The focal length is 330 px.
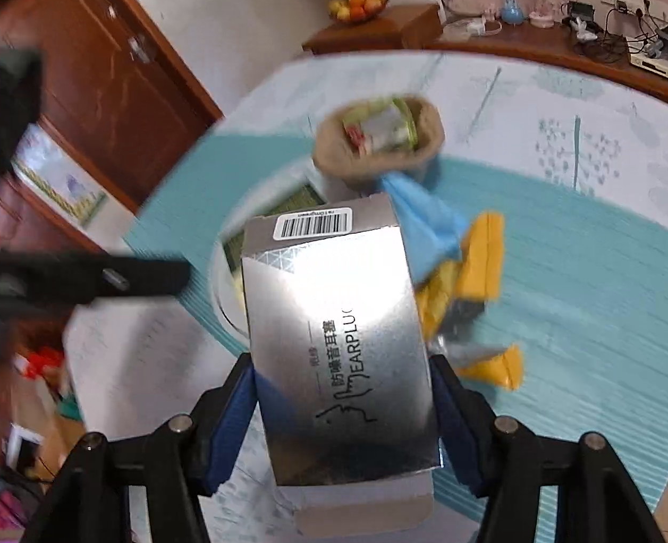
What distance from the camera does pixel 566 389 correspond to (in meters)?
0.13

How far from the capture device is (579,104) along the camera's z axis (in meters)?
0.22

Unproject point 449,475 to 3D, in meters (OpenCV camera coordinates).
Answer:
(0.060, 0.107, 0.139)

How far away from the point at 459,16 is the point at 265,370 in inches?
63.85

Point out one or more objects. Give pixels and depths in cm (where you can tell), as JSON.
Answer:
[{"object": "silver earplug box", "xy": [336, 323], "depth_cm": 10.3}, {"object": "brown door", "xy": [92, 68]}]

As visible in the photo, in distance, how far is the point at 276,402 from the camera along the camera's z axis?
9.9cm

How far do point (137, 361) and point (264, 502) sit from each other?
0.663 ft

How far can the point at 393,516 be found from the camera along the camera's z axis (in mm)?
99

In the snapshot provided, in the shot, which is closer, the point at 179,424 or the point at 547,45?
the point at 179,424

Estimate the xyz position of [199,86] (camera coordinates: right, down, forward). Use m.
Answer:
(-0.895, -1.213, 1.760)

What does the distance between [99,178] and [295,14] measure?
6.420 ft

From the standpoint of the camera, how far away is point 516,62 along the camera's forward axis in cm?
28.9

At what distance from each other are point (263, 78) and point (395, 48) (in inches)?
61.07

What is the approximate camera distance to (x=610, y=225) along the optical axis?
16.3 cm

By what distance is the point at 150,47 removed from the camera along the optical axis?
1464 millimetres

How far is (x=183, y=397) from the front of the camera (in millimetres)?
234

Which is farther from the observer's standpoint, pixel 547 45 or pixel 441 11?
pixel 441 11

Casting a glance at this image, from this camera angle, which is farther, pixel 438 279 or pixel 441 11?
pixel 441 11
